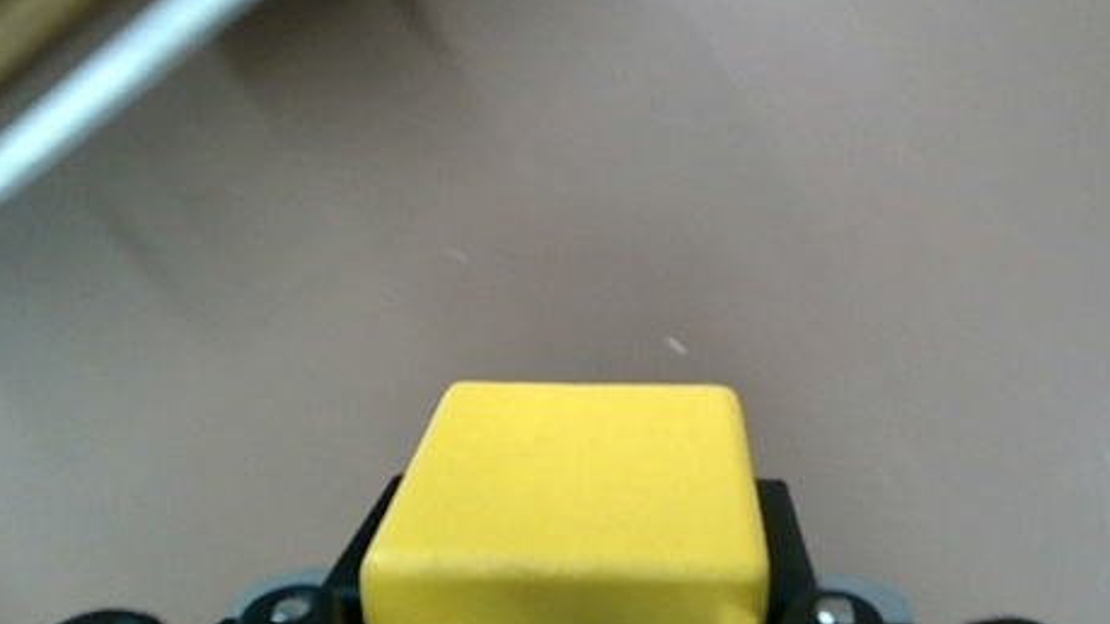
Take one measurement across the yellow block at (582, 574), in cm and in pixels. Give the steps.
Physical size ≈ 5.0 cm
Edge pixels: (361, 574), (767, 574)
Size in the image = 767 - 361 = 406 px
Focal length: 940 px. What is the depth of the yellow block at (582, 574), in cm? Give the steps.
Depth = focal length × physical size / size in the image = 940 × 5.0 / 406 = 11.6 cm
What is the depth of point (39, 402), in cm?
43.0
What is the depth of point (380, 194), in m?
0.406
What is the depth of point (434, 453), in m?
0.144
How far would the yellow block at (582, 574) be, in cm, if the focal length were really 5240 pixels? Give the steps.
Depth = focal length × physical size / size in the image = 5240 × 5.0 / 406 = 64.5 cm
